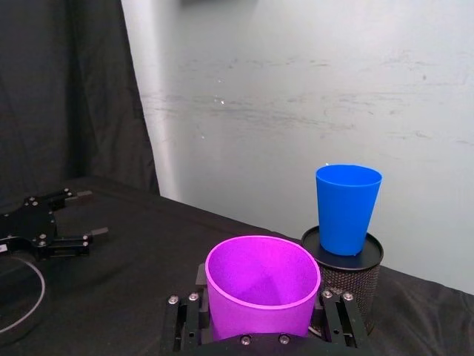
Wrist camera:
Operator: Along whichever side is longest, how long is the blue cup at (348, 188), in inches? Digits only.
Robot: 3.8
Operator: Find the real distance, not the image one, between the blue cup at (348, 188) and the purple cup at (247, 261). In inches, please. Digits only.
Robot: 5.6
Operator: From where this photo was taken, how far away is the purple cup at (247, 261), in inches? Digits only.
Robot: 6.3
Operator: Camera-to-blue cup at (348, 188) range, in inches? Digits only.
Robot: 10.3
